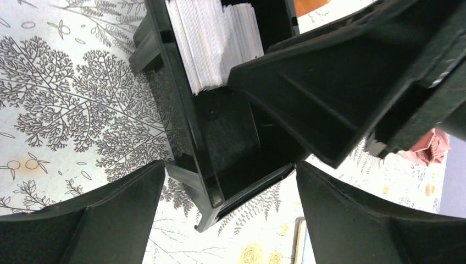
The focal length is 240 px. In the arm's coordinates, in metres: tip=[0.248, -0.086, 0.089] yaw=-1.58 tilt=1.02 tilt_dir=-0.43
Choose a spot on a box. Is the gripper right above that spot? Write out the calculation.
Box: at (231, 143)
Spot straight below the gripper: (185, 156)
Error right in the image ≈ 0.054 m
Error up in the image ≈ 0.011 m
Image right, in the arm's axes = (cos(yaw), sin(yaw)) = (cos(-1.58), sin(-1.58)) = (-0.009, -1.000)
Image up, in the arm's axes = (-sin(yaw), cos(yaw)) = (1.000, -0.009)
Move = error right · image right + error up · image up = 0.054 · (-0.009, -1.000) + 0.011 · (1.000, -0.009) = (0.011, -0.054) m
New position = tip + move = (0.248, -0.086) + (0.011, -0.054) = (0.259, -0.140) m
Distance to move = √(0.011² + (-0.054)²) = 0.055 m
Lined up (within 0.02 m)? 0.055 ≥ 0.02, so no
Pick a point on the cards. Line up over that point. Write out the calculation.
Cards: at (212, 43)
Spot straight below the gripper: (185, 156)
Error right in the image ≈ -0.013 m (as if seen from straight overhead; perspective puts the point's pixel right of the landing spot)
Error up in the image ≈ 0.075 m
Image right, in the arm's axes = (cos(yaw), sin(yaw)) = (cos(-1.58), sin(-1.58)) = (-0.009, -1.000)
Image up, in the arm's axes = (-sin(yaw), cos(yaw)) = (1.000, -0.009)
Move = error right · image right + error up · image up = -0.013 · (-0.009, -1.000) + 0.075 · (1.000, -0.009) = (0.075, 0.012) m
New position = tip + move = (0.248, -0.086) + (0.075, 0.012) = (0.323, -0.074) m
Distance to move = √(0.075² + 0.012²) = 0.076 m
Already lined up (within 0.02 m)? 0.076 ≥ 0.02, so no
